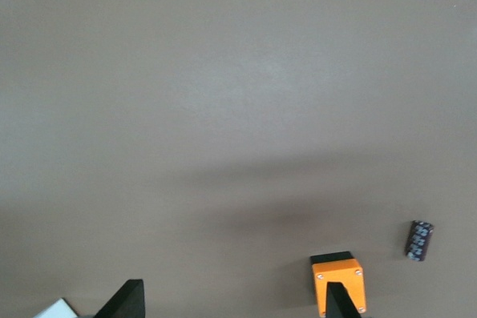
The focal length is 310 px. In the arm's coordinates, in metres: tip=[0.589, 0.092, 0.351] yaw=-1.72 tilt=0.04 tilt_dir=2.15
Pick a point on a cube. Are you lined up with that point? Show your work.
Cube: at (337, 270)
Going straight down, the gripper lands at: (256, 181)
Error right in the image ≈ 0.124 m
Error up in the image ≈ -0.131 m
Image right, in the arm's axes = (cos(yaw), sin(yaw)) = (cos(-1.72), sin(-1.72)) = (-0.149, -0.989)
Image up, in the arm's axes = (-sin(yaw), cos(yaw)) = (0.989, -0.149)
Move = error right × image right + error up × image up = 0.124 × (-0.149, -0.989) + (-0.131) × (0.989, -0.149) = (-0.148, -0.103) m
New position = tip + move = (0.589, 0.092) + (-0.148, -0.103) = (0.441, -0.011) m
Length of the move = √((-0.148)² + (-0.103)²) = 0.180 m
Lined up (within 0.02 m)? 0.180 ≥ 0.02, so no
